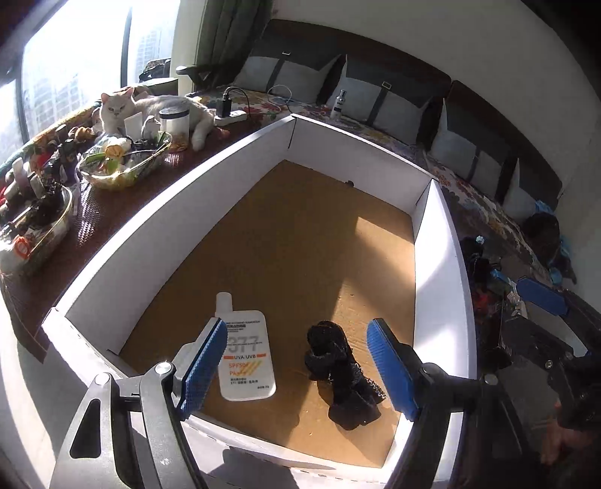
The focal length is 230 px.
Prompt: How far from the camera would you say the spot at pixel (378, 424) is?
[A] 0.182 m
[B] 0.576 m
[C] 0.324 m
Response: A

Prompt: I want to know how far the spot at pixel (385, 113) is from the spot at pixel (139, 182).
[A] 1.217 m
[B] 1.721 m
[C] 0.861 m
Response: A

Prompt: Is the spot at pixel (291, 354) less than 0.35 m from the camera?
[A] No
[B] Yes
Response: B

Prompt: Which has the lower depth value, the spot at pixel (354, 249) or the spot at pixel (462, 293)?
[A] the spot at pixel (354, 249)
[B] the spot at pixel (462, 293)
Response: B

